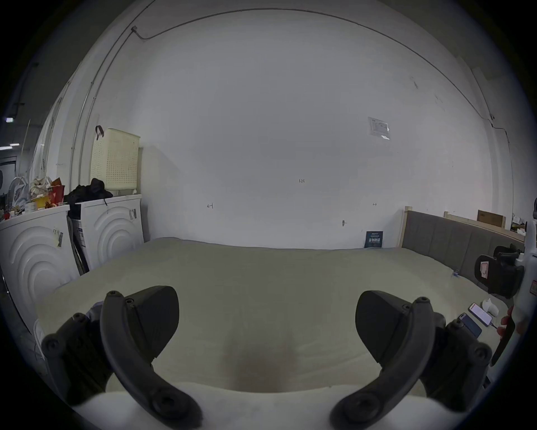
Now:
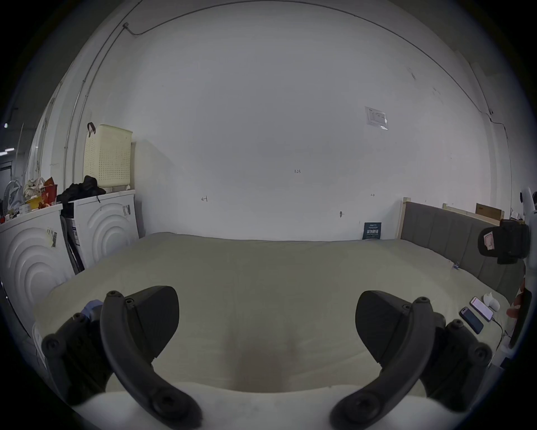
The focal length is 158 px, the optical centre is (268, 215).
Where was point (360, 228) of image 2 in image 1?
[362, 236]
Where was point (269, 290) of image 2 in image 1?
[272, 296]
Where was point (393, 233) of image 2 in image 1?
[394, 242]
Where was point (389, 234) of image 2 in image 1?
[391, 242]
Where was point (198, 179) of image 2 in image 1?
[204, 186]
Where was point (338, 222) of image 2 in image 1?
[340, 231]
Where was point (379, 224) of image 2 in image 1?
[381, 233]
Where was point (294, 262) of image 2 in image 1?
[297, 269]
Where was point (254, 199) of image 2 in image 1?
[259, 207]
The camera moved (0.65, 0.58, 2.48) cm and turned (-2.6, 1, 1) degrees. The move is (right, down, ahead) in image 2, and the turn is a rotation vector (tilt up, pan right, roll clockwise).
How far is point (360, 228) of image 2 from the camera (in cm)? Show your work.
In image 1: (362, 236)
Lens distortion: too large to triangulate
Depth ≈ 109.8 cm
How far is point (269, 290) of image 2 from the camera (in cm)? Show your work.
In image 1: (272, 296)
Lens distortion: too large to triangulate
Depth ≈ 52.0 cm
